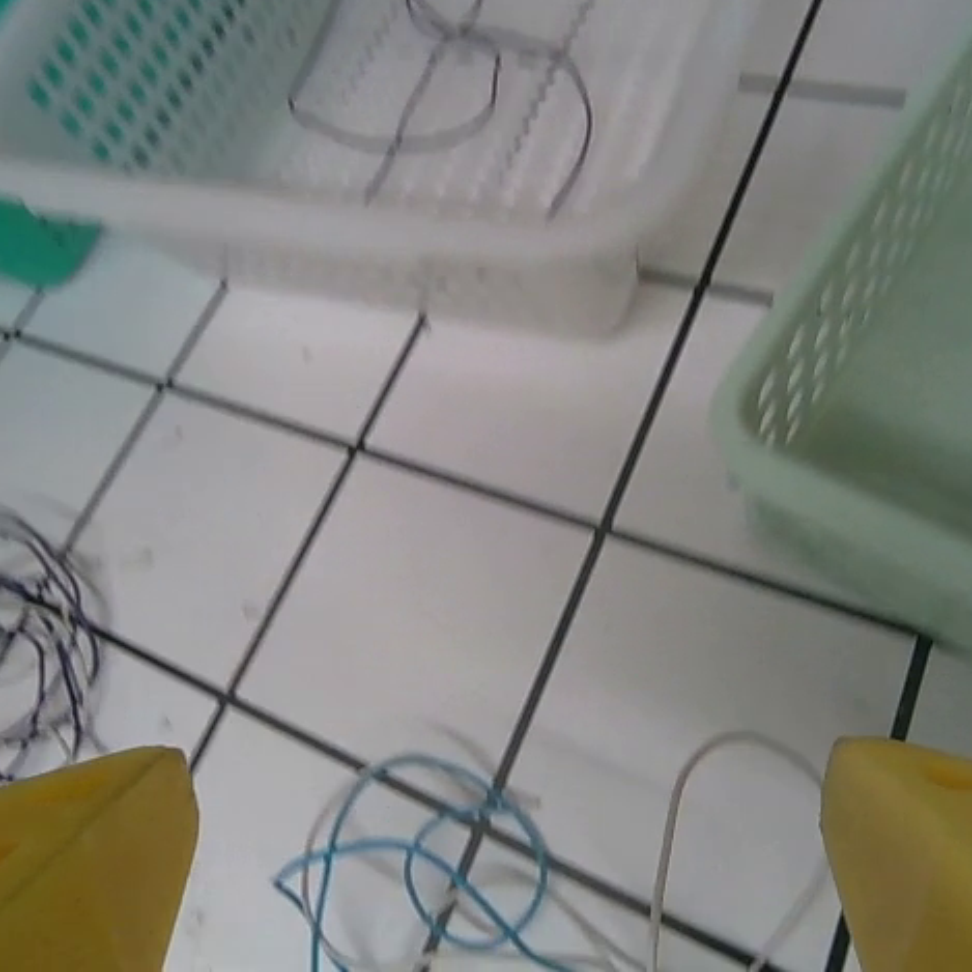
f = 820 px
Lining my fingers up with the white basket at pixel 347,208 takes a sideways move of 4.0 cm to the left.
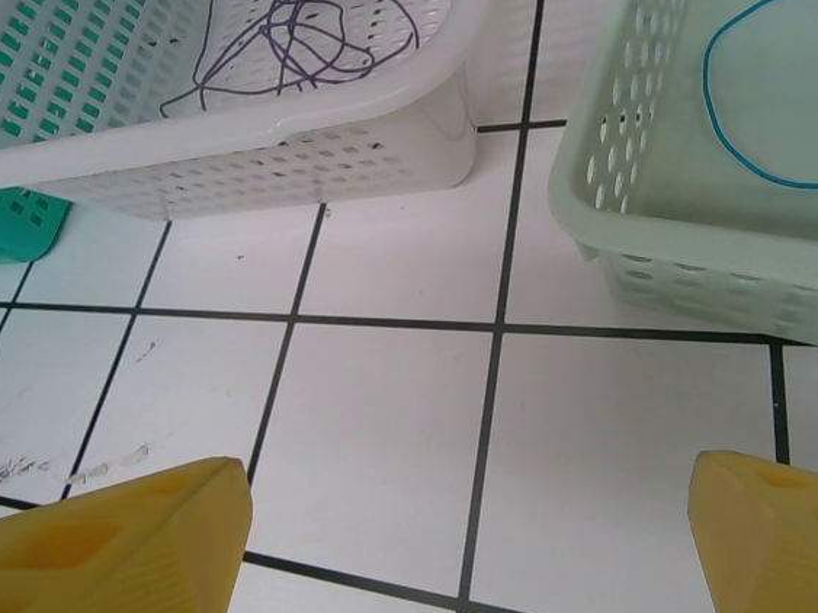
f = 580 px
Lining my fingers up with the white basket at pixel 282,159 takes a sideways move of 6.9 cm to the left.
